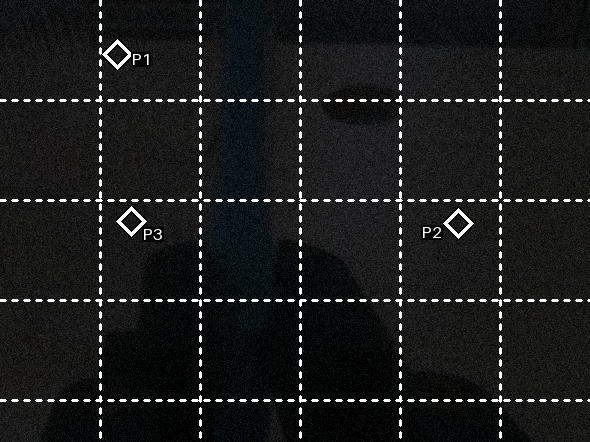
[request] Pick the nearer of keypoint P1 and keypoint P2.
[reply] keypoint P1
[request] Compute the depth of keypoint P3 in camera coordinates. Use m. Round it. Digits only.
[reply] 0.21
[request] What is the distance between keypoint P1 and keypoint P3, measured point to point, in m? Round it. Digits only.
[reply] 0.10
